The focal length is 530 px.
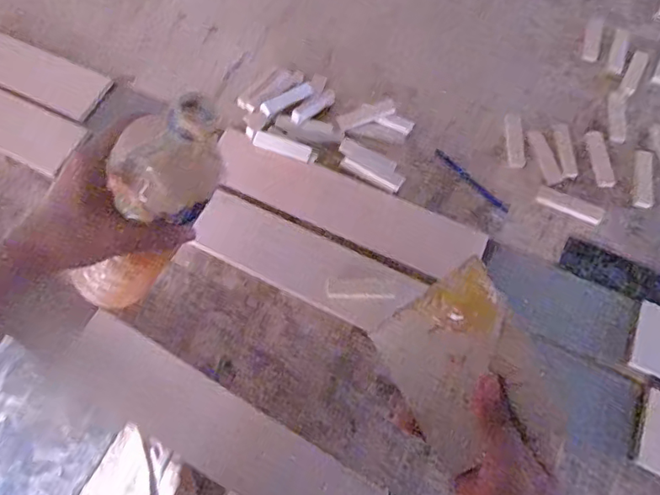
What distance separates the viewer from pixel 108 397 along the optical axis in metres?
1.390

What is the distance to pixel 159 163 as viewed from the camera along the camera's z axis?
373 millimetres

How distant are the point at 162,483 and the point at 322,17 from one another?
1106 mm

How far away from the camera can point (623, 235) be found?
2.521ft

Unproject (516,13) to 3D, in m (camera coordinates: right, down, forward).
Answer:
(0.335, -0.422, 0.931)

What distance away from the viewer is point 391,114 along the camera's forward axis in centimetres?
81.7

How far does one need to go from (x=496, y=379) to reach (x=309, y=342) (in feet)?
0.767

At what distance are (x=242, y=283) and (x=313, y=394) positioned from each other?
171mm

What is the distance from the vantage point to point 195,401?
138.3cm

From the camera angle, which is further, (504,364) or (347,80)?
(347,80)

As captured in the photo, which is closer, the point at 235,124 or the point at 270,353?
the point at 270,353

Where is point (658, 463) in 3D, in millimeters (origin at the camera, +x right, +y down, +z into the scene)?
(368, 237, 669)

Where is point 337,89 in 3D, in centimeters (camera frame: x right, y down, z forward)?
(1.1, -25.8, 84.1)

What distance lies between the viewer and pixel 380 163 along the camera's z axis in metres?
0.805

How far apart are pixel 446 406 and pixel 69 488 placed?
1.058 m

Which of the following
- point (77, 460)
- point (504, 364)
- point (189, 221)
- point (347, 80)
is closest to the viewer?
point (189, 221)

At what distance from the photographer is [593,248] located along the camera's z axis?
2.488 ft

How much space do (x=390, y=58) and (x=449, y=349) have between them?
0.489m

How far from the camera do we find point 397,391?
68.9 cm

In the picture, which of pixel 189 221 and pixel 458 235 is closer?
pixel 189 221

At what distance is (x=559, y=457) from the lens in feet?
2.199

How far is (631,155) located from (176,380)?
1.135 m

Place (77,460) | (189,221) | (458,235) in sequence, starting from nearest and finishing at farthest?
(189,221)
(458,235)
(77,460)
